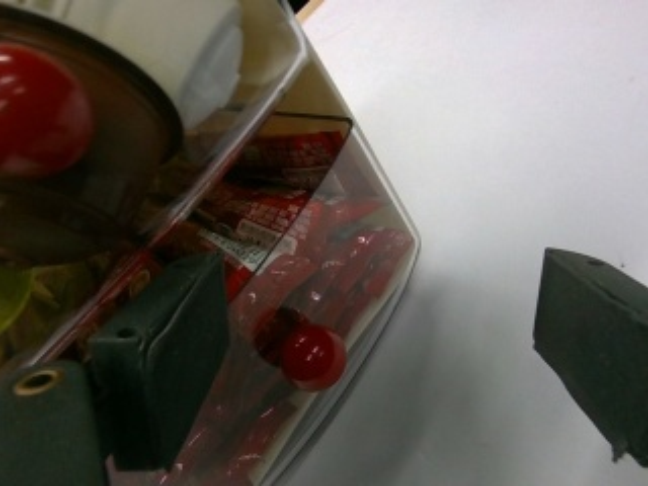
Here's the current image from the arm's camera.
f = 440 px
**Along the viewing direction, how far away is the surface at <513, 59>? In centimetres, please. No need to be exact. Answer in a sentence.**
The surface at <513, 59> lies at roughly 24 cm from the camera.

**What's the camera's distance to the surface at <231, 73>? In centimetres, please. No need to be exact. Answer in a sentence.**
The estimated depth of the surface at <231, 73> from the camera is 10 cm.

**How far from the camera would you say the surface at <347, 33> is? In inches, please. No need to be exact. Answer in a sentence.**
The surface at <347, 33> lies at roughly 15 in from the camera.

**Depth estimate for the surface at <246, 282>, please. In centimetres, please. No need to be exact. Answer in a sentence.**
Relative to the camera, the surface at <246, 282> sits at a depth of 12 cm.

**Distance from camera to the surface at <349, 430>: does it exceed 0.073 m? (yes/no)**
Yes.

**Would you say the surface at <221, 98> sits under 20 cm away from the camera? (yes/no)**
Yes.

